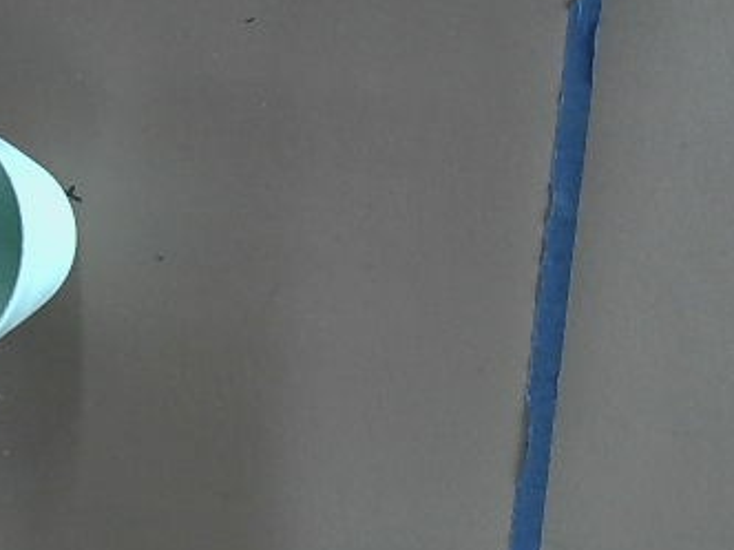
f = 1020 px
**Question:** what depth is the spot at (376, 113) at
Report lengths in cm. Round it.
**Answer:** 34

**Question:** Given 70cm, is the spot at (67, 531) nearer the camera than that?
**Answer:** Yes.

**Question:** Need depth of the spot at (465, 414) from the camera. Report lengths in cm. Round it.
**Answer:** 35

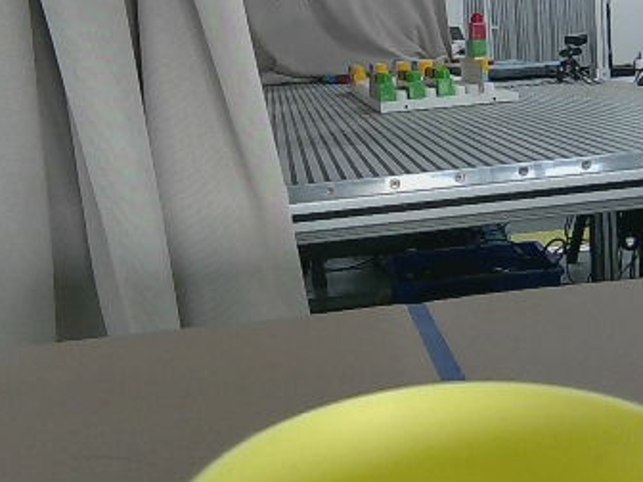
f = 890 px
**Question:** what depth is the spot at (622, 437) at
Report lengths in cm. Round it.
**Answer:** 16

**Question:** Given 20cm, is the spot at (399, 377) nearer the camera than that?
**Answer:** No.

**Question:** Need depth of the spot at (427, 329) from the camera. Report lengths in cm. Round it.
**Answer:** 44

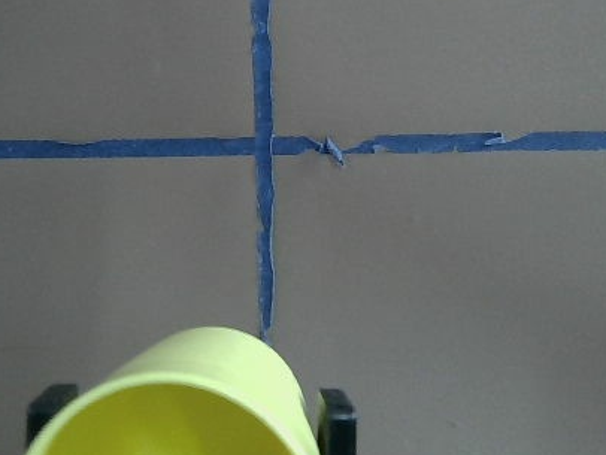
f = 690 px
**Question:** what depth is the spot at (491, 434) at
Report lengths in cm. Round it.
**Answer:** 42

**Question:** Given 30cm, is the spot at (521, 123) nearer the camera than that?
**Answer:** No.

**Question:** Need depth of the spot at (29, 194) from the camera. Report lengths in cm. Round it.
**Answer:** 36

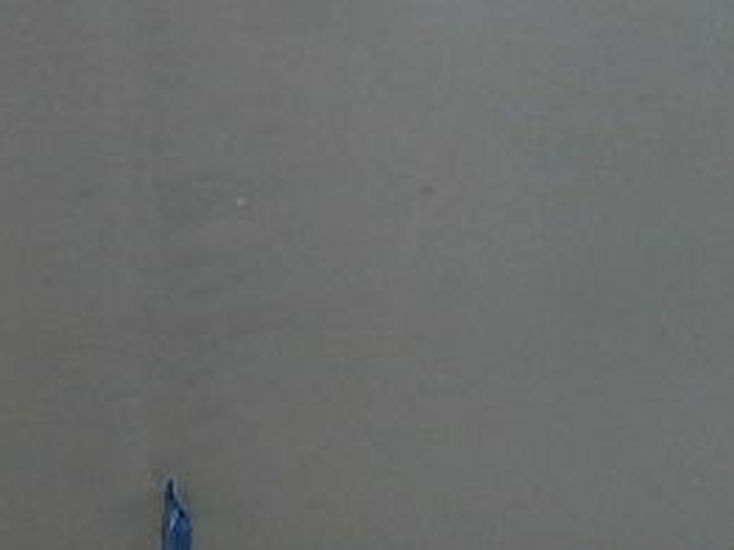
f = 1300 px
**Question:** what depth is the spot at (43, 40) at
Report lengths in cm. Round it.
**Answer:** 34

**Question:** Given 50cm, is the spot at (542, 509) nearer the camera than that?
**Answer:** Yes.

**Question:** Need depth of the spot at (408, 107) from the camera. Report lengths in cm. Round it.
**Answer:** 36

